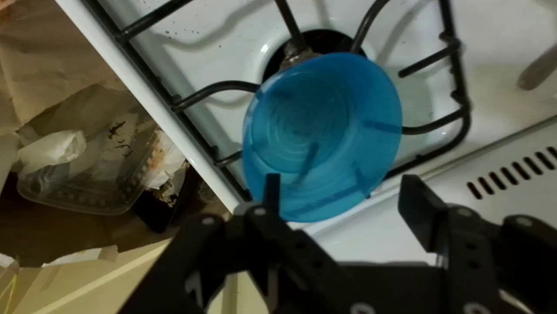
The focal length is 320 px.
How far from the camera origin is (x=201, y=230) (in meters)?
0.107

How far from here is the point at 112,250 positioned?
44.6 centimetres

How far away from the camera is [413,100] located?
306mm

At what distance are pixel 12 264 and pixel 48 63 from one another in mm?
242

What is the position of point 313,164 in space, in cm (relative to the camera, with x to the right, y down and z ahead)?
(2.8, 0.5, 27.4)

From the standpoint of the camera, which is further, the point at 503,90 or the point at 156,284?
the point at 503,90

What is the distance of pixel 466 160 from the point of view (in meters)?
0.320

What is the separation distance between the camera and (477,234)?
0.100m

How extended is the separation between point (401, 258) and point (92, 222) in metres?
0.440

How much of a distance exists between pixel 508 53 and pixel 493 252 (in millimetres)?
230

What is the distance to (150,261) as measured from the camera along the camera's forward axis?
0.875 metres

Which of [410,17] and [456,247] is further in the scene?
[410,17]

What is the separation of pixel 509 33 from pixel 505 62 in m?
0.024

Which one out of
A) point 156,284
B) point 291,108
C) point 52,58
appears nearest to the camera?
point 156,284

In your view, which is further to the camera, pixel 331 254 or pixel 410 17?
pixel 331 254

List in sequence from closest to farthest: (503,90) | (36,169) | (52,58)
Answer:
(503,90) → (52,58) → (36,169)

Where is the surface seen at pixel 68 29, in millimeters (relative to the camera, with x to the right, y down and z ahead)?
(-267, -162, 403)

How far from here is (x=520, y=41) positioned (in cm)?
26.6

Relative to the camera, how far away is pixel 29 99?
328mm

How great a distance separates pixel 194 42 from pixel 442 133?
9.70 inches

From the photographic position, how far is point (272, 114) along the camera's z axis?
247 mm

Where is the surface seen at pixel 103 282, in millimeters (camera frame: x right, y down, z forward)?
(-516, 360, 927)

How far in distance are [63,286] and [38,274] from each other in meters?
0.234
